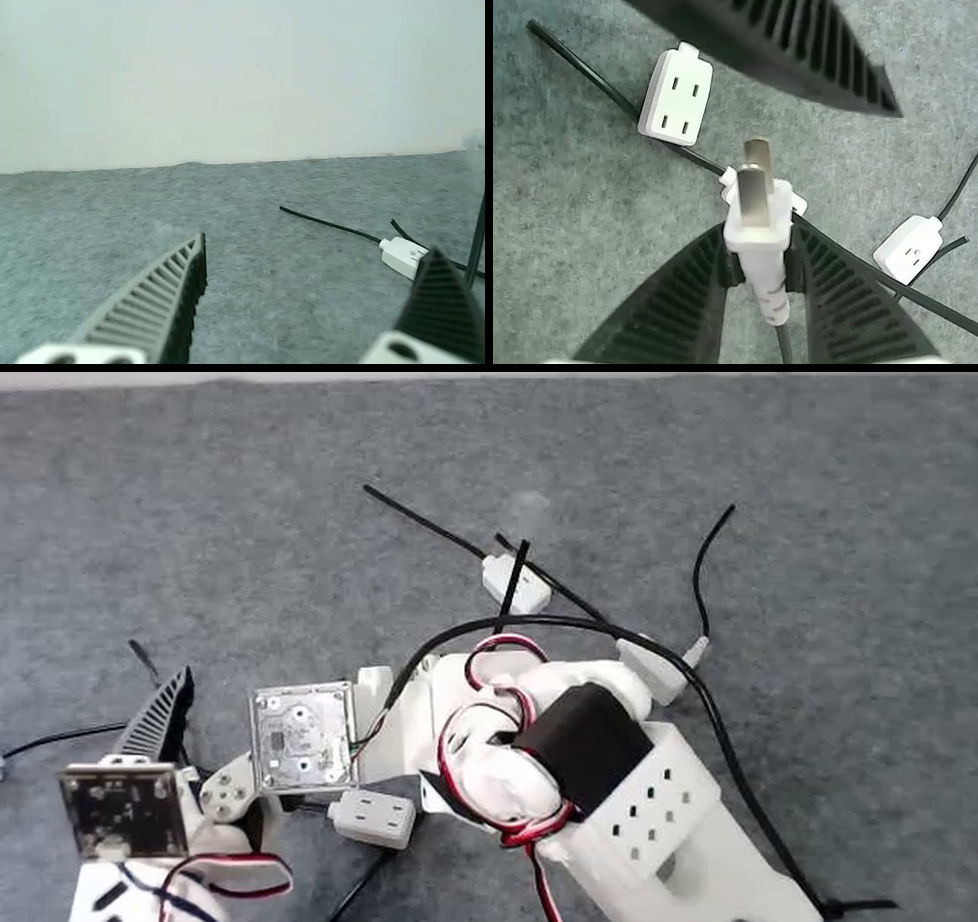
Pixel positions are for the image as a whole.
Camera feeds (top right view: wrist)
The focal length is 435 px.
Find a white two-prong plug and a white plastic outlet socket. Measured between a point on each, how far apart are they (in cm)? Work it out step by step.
White two-prong plug: pixel (755, 207), depth ~ 10.7 cm
White plastic outlet socket: pixel (677, 94), depth ~ 24.2 cm
Offset across the image ~ 7.6 cm
Depth offset = 24.2 - 10.7 = 13.5 cm
Distance = sqrt(offset across the image**2 + depth offset**2) = sqrt(7.6**2 + 13.5**2) = 15.5 cm
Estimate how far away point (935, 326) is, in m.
0.373
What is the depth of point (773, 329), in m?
0.306
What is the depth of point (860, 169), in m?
0.321
